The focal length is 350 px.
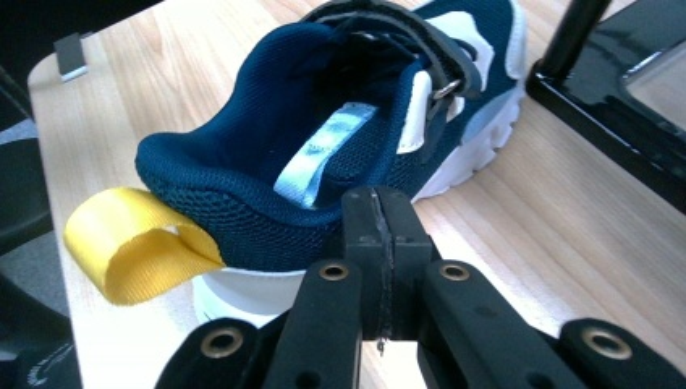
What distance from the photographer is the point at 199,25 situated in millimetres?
282

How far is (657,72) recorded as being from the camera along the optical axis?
202mm

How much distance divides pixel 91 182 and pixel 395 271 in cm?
22.6

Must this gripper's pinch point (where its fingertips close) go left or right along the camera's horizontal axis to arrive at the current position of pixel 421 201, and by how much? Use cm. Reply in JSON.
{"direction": "right", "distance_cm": 3.3}

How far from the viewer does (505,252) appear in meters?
0.17

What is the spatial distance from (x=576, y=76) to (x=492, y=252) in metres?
0.11

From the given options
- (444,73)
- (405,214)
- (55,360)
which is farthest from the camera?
(55,360)

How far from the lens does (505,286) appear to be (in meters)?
0.16

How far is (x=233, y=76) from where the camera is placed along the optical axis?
0.25 meters

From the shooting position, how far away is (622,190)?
174mm

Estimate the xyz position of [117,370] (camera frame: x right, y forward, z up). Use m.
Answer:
(-0.107, 0.166, -0.084)

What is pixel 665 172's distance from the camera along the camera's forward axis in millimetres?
165

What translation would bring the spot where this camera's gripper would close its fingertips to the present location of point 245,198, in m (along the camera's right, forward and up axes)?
(-0.038, -0.005, 0.005)

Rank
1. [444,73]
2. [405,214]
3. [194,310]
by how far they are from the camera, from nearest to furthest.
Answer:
1. [405,214]
2. [444,73]
3. [194,310]

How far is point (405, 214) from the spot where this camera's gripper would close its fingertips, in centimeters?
2.7

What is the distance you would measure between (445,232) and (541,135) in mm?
80

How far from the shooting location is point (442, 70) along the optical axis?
5.17 inches

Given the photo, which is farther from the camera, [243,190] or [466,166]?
[466,166]

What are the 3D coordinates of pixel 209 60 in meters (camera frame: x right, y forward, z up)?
(-0.099, 0.261, 0.099)

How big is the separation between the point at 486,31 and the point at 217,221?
5.98 inches

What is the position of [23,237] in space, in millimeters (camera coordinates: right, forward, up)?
(-224, 245, -31)

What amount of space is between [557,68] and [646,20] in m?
0.07

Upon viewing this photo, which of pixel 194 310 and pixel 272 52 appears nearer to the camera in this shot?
pixel 272 52

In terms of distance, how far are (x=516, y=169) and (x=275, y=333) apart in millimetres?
166

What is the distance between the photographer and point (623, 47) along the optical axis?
0.20m

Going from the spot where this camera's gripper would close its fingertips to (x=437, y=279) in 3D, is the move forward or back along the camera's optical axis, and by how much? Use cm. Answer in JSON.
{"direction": "back", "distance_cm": 4.3}

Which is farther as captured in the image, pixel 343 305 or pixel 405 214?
pixel 405 214
